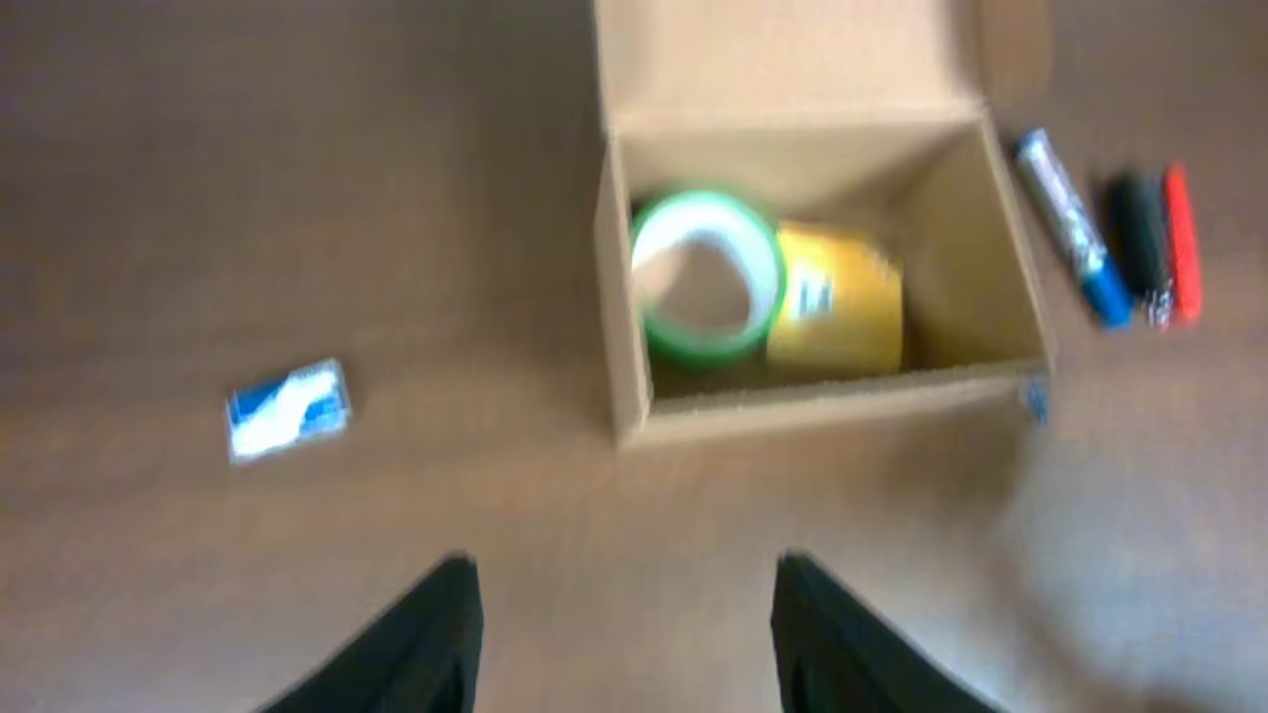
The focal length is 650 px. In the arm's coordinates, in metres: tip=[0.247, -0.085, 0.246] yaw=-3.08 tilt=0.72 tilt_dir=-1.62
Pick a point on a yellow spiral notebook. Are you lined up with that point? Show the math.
Yellow spiral notebook: at (839, 325)
Spot straight below the gripper: (584, 544)
Error right in the picture ≈ 0.144 m
Error up in the picture ≈ 0.123 m
Picture right, in the arm's axes = (cos(yaw), sin(yaw)) = (cos(-3.08), sin(-3.08)) = (-0.998, -0.062)
Picture up, in the arm's axes = (-sin(yaw), cos(yaw)) = (0.062, -0.998)
Move = error right * picture right + error up * picture up = 0.144 * (-0.998, -0.062) + 0.123 * (0.062, -0.998) = (-0.136, -0.132) m
Target = tip + move = (0.247, -0.085) + (-0.136, -0.132) = (0.111, -0.217) m
Length of the move = sqrt((-0.136)^2 + (-0.132)^2) = 0.190 m
Lined up (within 0.02 m)? 0.190 >= 0.02, so no
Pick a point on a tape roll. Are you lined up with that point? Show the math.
Tape roll: at (702, 218)
Spot straight below the gripper: (584, 544)
Error right in the picture ≈ 0.059 m
Error up in the picture ≈ 0.175 m
Picture right, in the arm's axes = (cos(yaw), sin(yaw)) = (cos(-3.08), sin(-3.08)) = (-0.998, -0.062)
Picture up, in the arm's axes = (-sin(yaw), cos(yaw)) = (0.062, -0.998)
Move = error right * picture right + error up * picture up = 0.059 * (-0.998, -0.062) + 0.175 * (0.062, -0.998) = (-0.048, -0.178) m
Target = tip + move = (0.247, -0.085) + (-0.048, -0.178) = (0.199, -0.263) m
Length of the move = sqrt((-0.048)^2 + (-0.178)^2) = 0.184 m
Lined up (within 0.02 m)? 0.184 >= 0.02, so no
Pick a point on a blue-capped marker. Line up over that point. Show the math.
Blue-capped marker: at (1045, 177)
Spot straight below the gripper: (584, 544)
Error right in the picture ≈ 0.296 m
Error up in the picture ≈ 0.234 m
Picture right, in the arm's axes = (cos(yaw), sin(yaw)) = (cos(-3.08), sin(-3.08)) = (-0.998, -0.062)
Picture up, in the arm's axes = (-sin(yaw), cos(yaw)) = (0.062, -0.998)
Move = error right * picture right + error up * picture up = 0.296 * (-0.998, -0.062) + 0.234 * (0.062, -0.998) = (-0.281, -0.252) m
Target = tip + move = (0.247, -0.085) + (-0.281, -0.252) = (-0.034, -0.337) m
Length of the move = sqrt((-0.281)^2 + (-0.252)^2) = 0.377 m
Already lined up (within 0.02 m)? 0.377 >= 0.02, so no
